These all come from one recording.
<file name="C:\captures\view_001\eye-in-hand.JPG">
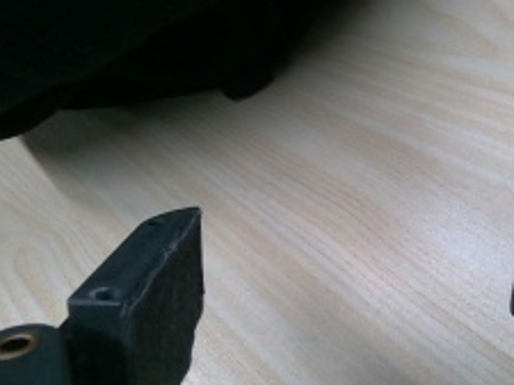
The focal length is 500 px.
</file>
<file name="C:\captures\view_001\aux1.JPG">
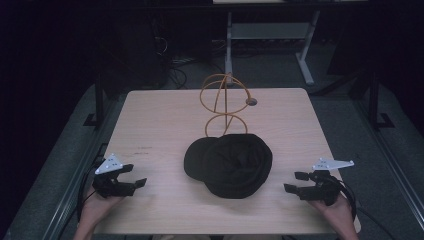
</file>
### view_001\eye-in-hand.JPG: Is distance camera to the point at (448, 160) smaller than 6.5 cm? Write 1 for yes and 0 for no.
0

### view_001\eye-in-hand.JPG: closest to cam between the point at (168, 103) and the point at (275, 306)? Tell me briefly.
Should be the point at (275, 306).

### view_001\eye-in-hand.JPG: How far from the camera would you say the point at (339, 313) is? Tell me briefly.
Close to 14 cm.

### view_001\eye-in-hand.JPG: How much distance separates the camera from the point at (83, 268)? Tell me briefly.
Around 18 cm.

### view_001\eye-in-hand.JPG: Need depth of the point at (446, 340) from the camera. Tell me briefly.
About 13 cm from the camera.

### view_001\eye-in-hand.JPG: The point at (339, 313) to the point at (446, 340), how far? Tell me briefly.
Roughly 3 cm in a straight line.

